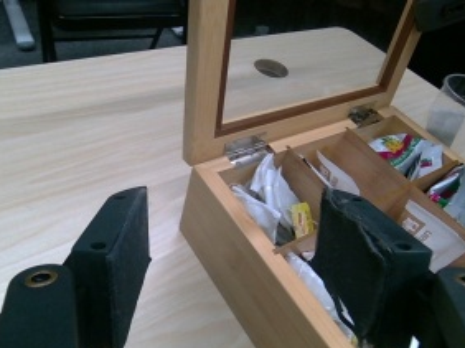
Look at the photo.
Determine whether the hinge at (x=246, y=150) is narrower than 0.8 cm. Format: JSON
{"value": false}
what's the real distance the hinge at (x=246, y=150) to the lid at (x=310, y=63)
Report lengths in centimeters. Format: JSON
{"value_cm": 8.6}
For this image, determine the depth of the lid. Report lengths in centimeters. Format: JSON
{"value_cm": 27.3}
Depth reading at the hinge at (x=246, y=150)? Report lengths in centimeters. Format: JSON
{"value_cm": 26.2}
